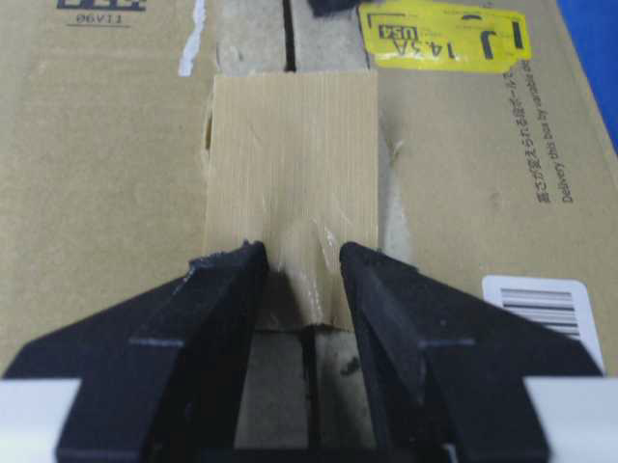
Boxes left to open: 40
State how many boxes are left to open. There are 40 boxes left to open.
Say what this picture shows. Two dark gripper fingers are positioned over a tan, square-looking piece lying across a gap between brown cardboard surfaces.
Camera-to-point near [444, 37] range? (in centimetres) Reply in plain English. 22 cm or so.
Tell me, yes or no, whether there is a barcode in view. Yes, a barcode is visible on a white label.
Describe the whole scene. Brown cardboard with printed text fills much of the view, with a tan, squarish piece lying over a gap in the middle. Two dark gripper fingers reach in from the bottom toward that piece. A yellow printed label is near the top right, a white barcode label is at the lower right, and a bit of blue shows at the right edge.
